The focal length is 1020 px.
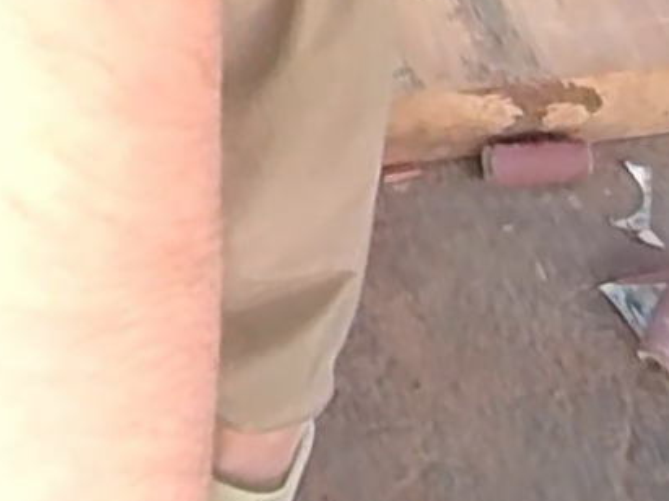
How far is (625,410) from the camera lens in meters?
1.084

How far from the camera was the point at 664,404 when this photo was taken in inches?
42.85

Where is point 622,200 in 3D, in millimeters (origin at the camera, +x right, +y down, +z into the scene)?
(333, -63, 1228)

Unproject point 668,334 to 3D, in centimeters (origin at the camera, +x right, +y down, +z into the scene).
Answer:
(33.5, 7.9, 109.0)

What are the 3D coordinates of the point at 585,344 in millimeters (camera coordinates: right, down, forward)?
(261, 93, 1127)

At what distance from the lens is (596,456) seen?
1054 millimetres

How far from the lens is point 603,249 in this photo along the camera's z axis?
118.7 cm

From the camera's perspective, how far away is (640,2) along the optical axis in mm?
1238

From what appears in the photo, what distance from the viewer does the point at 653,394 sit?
1089 millimetres

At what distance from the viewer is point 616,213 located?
121.6cm

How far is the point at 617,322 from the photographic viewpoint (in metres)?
1.135

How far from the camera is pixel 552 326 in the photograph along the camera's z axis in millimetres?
1140
